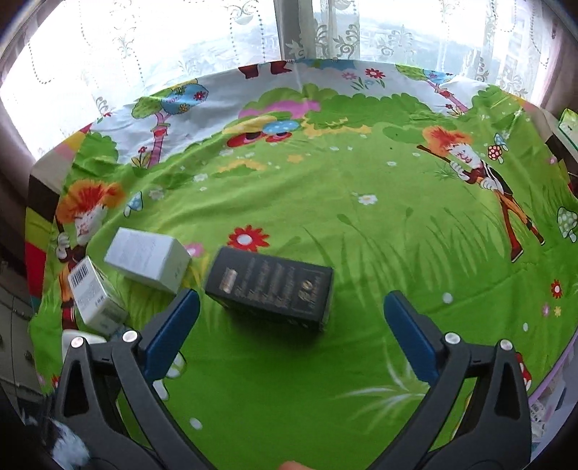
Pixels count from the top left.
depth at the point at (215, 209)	229 mm
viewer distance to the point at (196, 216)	226 mm
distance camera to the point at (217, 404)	119 mm
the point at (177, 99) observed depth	351 mm
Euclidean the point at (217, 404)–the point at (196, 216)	185 mm
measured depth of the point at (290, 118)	333 mm
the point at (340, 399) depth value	118 mm
